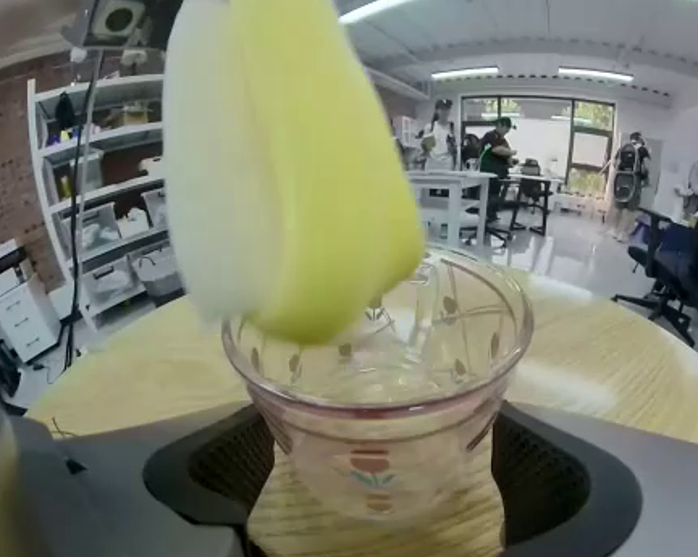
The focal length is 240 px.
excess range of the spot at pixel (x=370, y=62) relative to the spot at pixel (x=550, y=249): 1.38 m
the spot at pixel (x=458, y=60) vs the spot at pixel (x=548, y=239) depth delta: 0.50 m
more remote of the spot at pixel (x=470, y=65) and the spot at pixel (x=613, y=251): The spot at pixel (x=470, y=65)
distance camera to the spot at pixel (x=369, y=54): 3.28 m
